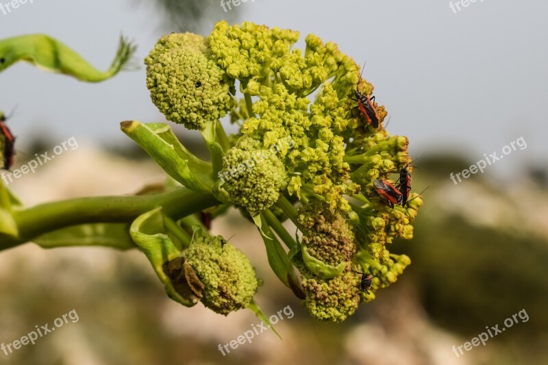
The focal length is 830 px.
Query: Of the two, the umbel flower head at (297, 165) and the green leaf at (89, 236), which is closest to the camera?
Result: the umbel flower head
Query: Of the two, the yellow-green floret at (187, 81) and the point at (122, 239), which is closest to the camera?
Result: the yellow-green floret at (187, 81)
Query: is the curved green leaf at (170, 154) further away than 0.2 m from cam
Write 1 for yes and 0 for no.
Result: 1
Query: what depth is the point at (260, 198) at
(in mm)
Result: 313 mm
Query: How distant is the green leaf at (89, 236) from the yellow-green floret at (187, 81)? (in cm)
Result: 11.0 cm
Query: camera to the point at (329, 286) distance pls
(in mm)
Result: 330 mm
